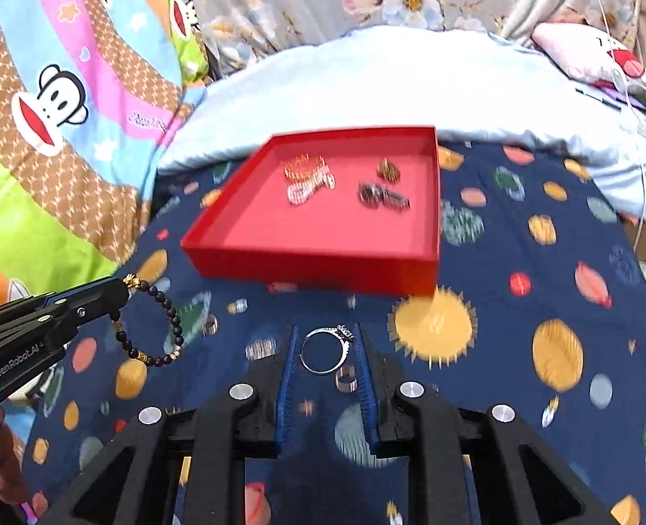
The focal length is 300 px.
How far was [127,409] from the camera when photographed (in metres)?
0.220

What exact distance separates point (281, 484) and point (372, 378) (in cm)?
14.7

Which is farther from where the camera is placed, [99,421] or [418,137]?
[418,137]

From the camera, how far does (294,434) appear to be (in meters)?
0.189

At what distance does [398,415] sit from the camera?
72 millimetres

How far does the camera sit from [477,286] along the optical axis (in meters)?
0.233

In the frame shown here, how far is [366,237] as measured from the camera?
0.992 ft

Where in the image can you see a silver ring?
(325, 351)

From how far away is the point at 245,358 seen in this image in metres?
0.239

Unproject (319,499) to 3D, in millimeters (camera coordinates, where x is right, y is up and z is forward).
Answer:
(-3, -155, 153)

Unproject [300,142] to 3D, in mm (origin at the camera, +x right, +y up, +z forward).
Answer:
(-34, 176, 423)

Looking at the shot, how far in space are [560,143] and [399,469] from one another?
47.1 cm

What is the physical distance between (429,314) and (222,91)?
91.1 cm

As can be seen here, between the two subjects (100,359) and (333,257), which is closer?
(333,257)

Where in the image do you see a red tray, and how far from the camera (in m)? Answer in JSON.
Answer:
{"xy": [315, 268], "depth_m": 0.246}

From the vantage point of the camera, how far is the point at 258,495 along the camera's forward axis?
16.0 cm

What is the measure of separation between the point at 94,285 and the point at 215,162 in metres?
0.415

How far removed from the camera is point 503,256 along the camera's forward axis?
246mm

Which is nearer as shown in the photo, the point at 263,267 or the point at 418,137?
the point at 263,267
